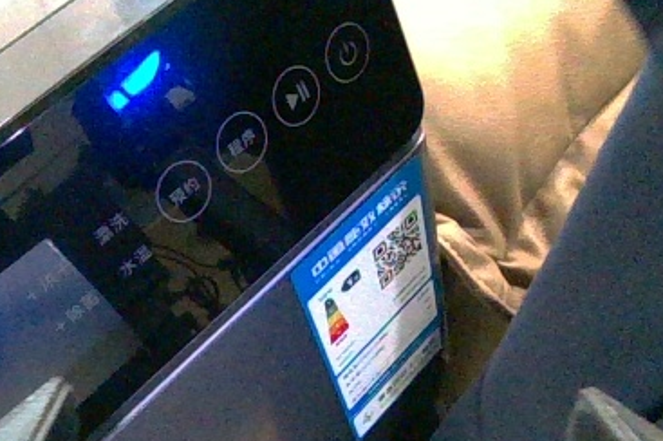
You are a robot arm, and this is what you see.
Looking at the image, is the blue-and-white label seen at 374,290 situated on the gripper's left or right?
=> right
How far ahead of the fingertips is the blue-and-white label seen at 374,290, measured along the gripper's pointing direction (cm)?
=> 17 centimetres
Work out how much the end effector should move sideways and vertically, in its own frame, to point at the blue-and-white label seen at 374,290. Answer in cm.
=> right by 4 centimetres and down by 8 centimetres
